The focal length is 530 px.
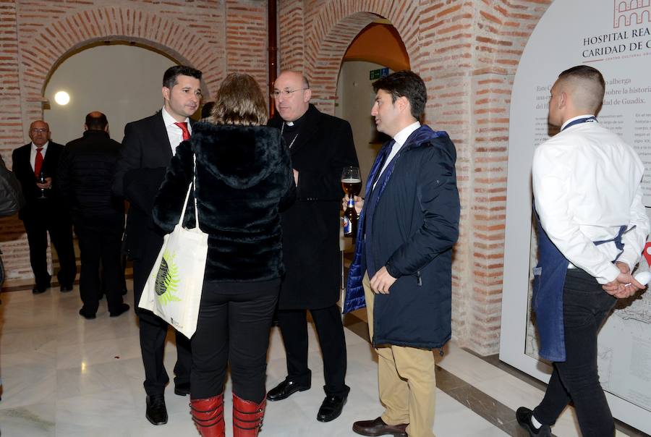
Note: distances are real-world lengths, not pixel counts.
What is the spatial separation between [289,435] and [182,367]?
0.91 meters

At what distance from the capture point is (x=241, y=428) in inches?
97.4

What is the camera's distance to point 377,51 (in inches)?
362

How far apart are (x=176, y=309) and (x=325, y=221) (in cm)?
111

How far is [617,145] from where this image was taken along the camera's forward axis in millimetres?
2361

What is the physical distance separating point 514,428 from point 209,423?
5.73 feet

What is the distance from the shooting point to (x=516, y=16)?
12.8 ft

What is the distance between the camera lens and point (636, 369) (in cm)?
301

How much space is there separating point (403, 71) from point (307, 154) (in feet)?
2.57

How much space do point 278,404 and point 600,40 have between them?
293 cm

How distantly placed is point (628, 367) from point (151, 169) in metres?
2.87

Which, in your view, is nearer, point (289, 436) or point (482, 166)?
point (289, 436)

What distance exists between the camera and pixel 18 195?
9.15 feet

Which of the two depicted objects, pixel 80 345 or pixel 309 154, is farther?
pixel 80 345

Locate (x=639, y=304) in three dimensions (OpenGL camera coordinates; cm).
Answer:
(176, -49, -300)

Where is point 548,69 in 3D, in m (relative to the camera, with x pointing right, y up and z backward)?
(1.45, 0.97, -3.47)

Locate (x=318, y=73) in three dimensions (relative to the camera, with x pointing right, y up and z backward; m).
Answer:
(-0.09, 1.84, -6.76)

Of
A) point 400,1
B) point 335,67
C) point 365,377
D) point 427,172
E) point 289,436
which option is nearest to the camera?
point 427,172

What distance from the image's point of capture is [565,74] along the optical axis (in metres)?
2.38

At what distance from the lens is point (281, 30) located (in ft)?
24.0

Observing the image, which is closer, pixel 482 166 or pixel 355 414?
pixel 355 414

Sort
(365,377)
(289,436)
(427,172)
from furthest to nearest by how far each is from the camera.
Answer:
(365,377)
(289,436)
(427,172)

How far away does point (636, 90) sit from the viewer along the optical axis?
9.64 feet
